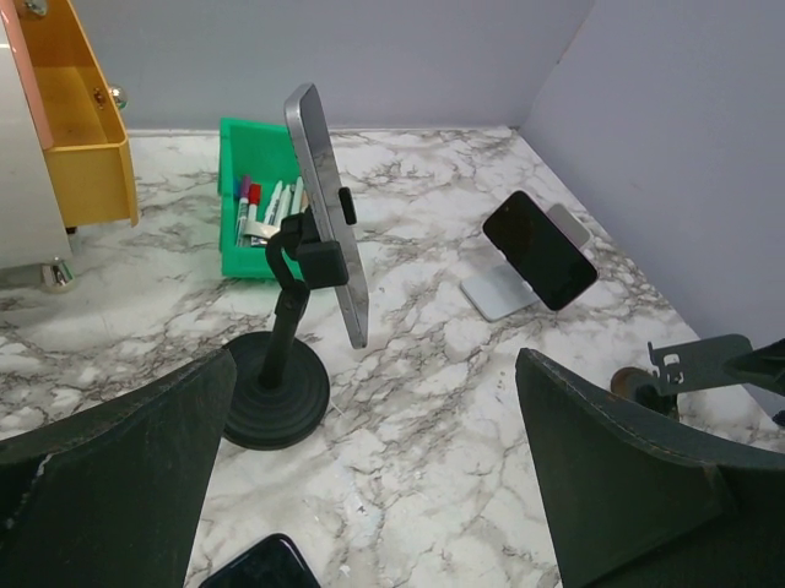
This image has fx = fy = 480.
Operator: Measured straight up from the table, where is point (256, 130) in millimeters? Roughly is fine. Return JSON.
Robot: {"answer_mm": 76}
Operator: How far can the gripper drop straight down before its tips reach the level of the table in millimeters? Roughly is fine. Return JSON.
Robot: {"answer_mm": 286}
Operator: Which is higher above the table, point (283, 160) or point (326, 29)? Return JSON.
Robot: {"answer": "point (326, 29)"}
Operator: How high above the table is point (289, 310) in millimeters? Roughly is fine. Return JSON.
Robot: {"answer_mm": 139}
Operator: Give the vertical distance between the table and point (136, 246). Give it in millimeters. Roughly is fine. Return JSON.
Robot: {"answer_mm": 0}
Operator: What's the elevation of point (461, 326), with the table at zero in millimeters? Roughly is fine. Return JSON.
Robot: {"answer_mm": 0}
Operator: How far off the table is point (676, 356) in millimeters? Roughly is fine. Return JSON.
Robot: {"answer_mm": 74}
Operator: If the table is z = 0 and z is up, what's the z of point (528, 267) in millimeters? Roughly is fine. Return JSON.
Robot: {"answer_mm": 60}
